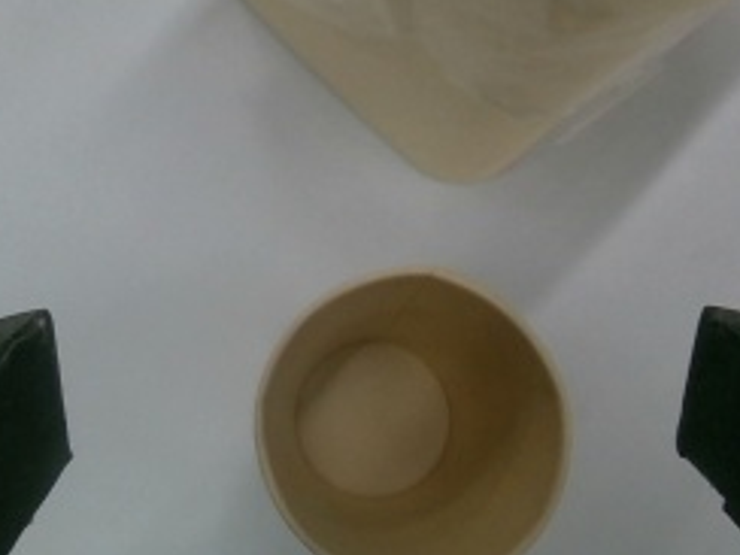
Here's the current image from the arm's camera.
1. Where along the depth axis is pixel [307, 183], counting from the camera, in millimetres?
243mm
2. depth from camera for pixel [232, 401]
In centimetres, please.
22.6cm
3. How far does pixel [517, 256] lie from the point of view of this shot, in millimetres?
249mm
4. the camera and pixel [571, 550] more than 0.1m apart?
yes
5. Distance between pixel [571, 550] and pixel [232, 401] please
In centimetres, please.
12.9cm
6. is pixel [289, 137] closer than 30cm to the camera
yes
